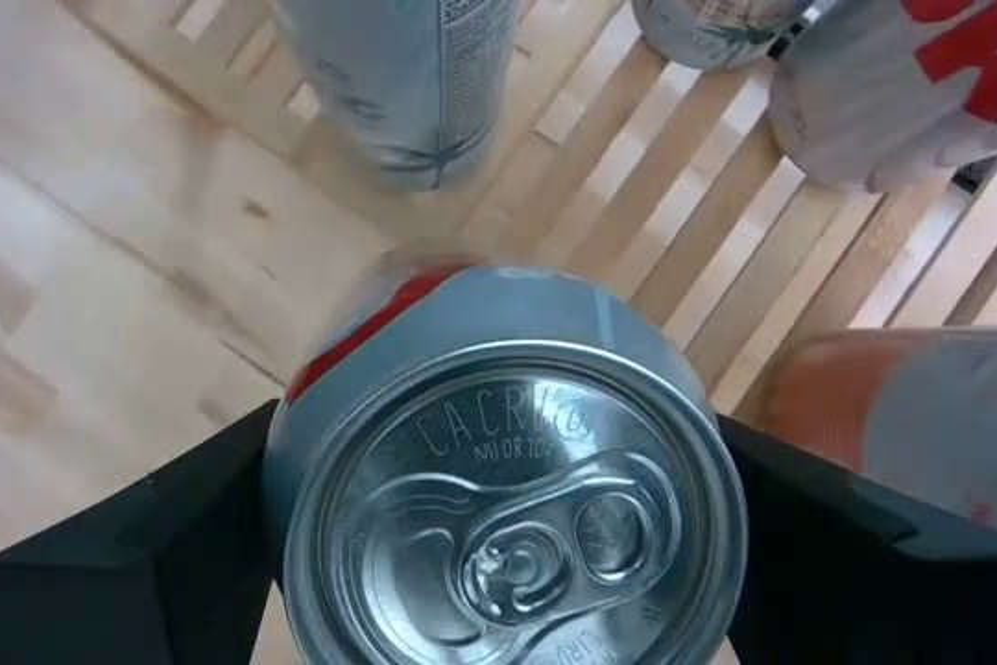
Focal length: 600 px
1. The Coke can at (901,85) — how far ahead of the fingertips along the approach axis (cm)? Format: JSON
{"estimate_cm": 7}
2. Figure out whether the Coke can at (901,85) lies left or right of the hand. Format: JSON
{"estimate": "right"}
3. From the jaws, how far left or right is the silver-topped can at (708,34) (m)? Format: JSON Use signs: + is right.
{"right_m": 0.08}
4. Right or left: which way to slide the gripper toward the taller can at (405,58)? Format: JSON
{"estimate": "left"}
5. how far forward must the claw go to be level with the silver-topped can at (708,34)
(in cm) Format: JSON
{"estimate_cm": 12}
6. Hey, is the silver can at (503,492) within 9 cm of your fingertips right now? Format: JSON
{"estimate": true}
